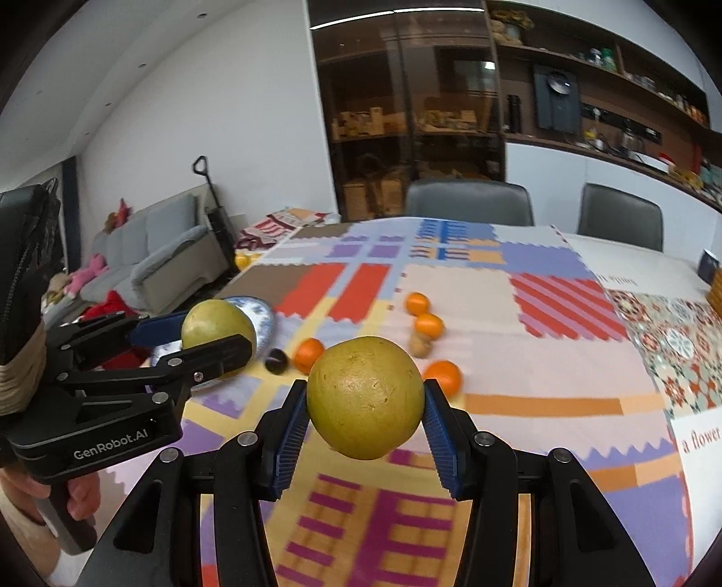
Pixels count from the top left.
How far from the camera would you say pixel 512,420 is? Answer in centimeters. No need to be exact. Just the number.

23

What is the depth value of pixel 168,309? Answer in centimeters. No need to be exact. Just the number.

164

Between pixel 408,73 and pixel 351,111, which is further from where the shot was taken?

pixel 351,111

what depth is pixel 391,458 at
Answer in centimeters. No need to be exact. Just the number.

22

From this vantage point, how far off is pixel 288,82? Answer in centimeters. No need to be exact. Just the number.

126

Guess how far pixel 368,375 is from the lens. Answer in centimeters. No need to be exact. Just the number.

10

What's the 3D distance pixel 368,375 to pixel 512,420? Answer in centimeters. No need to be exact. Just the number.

21

